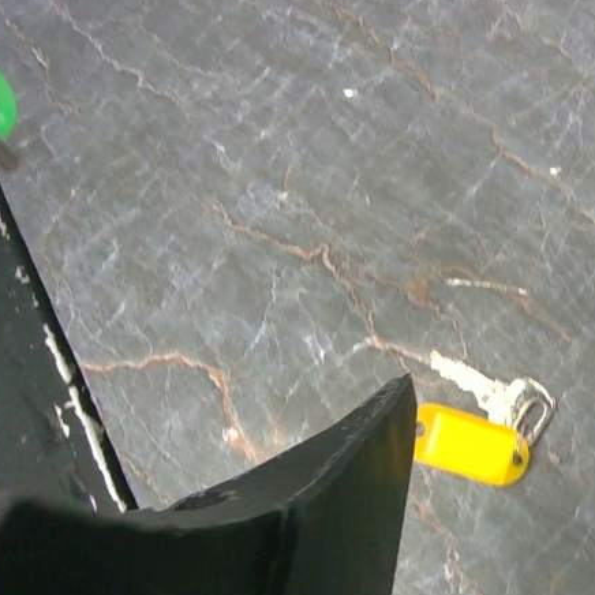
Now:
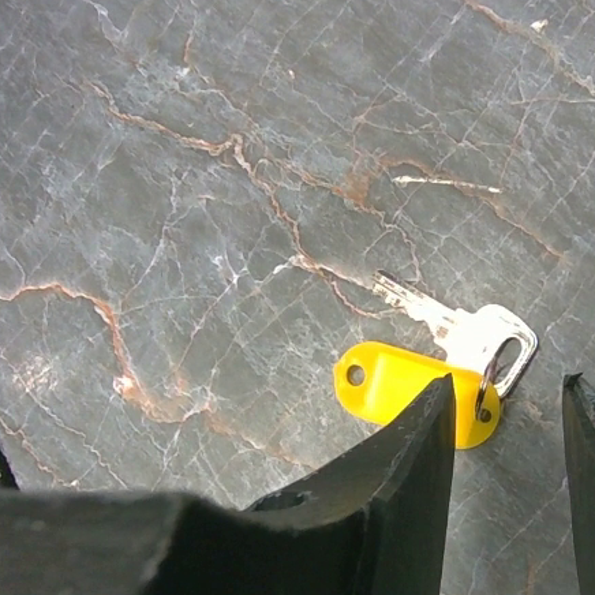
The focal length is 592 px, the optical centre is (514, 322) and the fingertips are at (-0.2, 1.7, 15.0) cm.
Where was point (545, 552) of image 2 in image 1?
[562, 564]
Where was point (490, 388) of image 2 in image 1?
[521, 440]
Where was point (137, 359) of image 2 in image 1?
[242, 416]
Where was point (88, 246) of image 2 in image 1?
[204, 326]
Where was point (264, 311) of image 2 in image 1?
[344, 380]
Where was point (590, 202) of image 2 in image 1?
[594, 302]
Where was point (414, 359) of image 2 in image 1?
[463, 418]
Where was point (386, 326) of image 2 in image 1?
[441, 393]
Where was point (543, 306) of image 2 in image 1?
[560, 378]
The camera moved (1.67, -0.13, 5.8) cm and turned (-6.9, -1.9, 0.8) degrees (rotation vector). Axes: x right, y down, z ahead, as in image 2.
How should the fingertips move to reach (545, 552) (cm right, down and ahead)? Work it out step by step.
In image 1: (562, 564)
Lens distortion: small
Without the rotation = (562, 564) rotated by (6.9, 1.9, -0.8) degrees = (582, 484)
Shift in y = 484 - 552 = -68 px
Pixels from centre = 484 - 322 = 162 px
Depth = (focal length · move down - pixels from centre · move ahead) / shift = (592 · (-0.13) - 162 · 5.8) / (-68) = (-76.96 - 939.6) / (-68) = -1016.56 / (-68) = 14.9 cm
Right of the camera = (x - centre x) · depth / focal length = (545 - 514) · 14.9 / 592 = 0.8 cm
Down from the camera = (y - centre y) · depth / focal length = (552 - 322) · 14.9 / 592 = 5.8 cm
Offset = (right, down, depth) - fingertips = (0.8, 5.8, 14.9) - (-0.2, 1.7, 15.0) = (1.0, 4.1, -0.1) cm
Between the fingers? no
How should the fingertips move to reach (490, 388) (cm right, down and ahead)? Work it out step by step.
In image 1: (521, 440)
Lens distortion: small
Without the rotation = (521, 440) rotated by (6.9, 1.9, -0.8) degrees = (542, 367)
Shift in x = 542 - 490 = 52 px
Pixels from centre = 542 - 514 = 28 px
Depth = (focal length · move right - pixels from centre · move ahead) / shift = (592 · 1.67 - 28 · 5.8) / 52 = (988.64 - 162.4) / 52 = 826.24 / 52 = 15.9 cm
Right of the camera = (x - centre x) · depth / focal length = (490 - 514) · 15.9 / 592 = -0.6 cm
Down from the camera = (y - centre y) · depth / focal length = (388 - 322) · 15.9 / 592 = 1.8 cm
Offset = (right, down, depth) - fingertips = (-0.6, 1.8, 15.9) - (-0.2, 1.7, 15.0) = (-0.4, 0.1, 0.9) cm
Between the fingers? maybe
